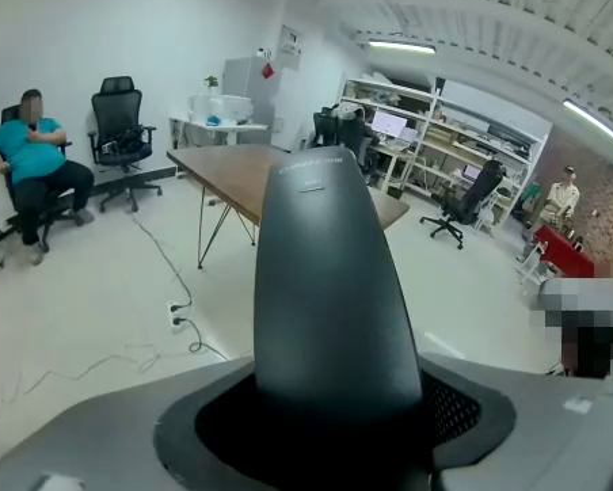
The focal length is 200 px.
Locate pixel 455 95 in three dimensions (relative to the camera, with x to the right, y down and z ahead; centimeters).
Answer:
(346.0, -363.5, 345.7)

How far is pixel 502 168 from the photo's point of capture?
144.7 cm

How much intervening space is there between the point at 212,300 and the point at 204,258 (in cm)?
27.4

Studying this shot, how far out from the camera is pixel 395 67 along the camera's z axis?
3025 mm

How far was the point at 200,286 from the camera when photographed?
42.49 inches

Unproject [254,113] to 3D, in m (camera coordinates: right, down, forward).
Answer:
(-0.610, -1.469, 2.038)

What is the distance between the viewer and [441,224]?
2085 millimetres

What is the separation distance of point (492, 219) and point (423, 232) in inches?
59.68

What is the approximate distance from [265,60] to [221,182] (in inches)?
83.90

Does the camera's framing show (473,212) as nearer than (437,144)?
Yes

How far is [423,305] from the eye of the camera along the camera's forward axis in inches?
48.15

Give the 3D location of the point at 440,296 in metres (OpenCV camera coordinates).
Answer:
(0.988, 0.388, 1.314)

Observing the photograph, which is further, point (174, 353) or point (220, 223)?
point (220, 223)

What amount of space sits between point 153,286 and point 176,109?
1.955 meters

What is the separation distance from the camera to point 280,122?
2.721 metres

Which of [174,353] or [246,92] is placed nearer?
[174,353]

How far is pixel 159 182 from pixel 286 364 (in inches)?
104.48

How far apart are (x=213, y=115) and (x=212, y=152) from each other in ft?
3.116

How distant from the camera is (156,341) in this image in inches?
31.07

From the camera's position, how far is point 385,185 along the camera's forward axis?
2.608 meters

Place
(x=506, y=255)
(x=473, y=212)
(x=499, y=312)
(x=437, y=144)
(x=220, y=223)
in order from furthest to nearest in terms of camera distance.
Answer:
(x=437, y=144), (x=506, y=255), (x=473, y=212), (x=499, y=312), (x=220, y=223)

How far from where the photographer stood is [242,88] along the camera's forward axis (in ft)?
6.006

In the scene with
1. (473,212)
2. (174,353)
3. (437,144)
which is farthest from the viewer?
(437,144)
